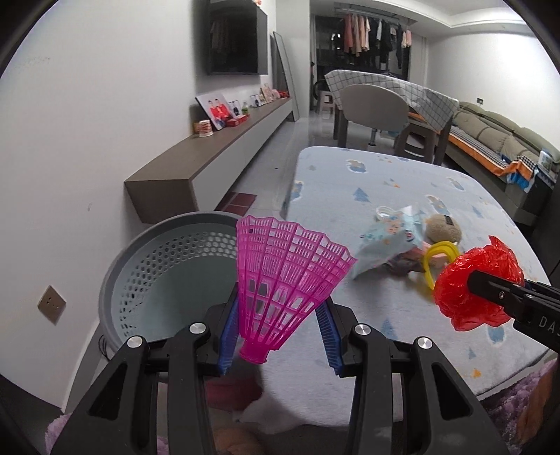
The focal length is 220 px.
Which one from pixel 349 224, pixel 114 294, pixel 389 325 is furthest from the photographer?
pixel 349 224

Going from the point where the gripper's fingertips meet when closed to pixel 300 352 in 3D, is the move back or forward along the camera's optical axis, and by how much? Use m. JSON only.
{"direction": "forward", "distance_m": 0.060}

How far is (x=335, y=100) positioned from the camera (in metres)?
1.060

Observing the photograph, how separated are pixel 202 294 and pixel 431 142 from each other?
1.708 metres

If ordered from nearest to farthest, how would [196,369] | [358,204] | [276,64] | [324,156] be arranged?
[196,369], [358,204], [324,156], [276,64]

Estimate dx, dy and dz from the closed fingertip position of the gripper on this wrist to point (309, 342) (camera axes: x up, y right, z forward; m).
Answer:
(-0.075, 0.030, 0.068)

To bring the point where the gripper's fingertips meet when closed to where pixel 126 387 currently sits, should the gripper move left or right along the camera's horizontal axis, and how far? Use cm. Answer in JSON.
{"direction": "left", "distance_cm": 4.7}

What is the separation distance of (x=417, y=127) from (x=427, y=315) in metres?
1.577

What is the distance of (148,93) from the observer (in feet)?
2.053

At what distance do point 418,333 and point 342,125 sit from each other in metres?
1.268

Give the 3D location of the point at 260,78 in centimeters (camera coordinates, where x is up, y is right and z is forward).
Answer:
(181.5, -22.9, 200.6)

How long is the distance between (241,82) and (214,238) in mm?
1785

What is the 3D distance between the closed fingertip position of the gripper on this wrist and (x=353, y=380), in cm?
13.2

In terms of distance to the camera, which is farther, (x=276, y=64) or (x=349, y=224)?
(x=276, y=64)

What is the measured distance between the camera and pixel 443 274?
13.0cm

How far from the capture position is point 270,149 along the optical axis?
1.853 meters

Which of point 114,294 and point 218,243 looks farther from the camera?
point 218,243

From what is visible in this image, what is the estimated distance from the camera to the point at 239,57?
3.915 ft

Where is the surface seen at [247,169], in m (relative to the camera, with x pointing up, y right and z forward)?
(0.469, -0.242, 1.496)

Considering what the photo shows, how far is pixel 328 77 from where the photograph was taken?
3.300ft

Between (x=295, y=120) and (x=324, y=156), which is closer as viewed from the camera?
(x=324, y=156)

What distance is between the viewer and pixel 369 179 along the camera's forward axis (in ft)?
1.543

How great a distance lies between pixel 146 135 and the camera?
27.48 inches

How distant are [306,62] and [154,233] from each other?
349.6 centimetres

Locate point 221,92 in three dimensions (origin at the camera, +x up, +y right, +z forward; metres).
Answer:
(0.994, -0.419, 1.228)

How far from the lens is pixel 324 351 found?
19.0cm

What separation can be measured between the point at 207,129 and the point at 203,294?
0.884 m
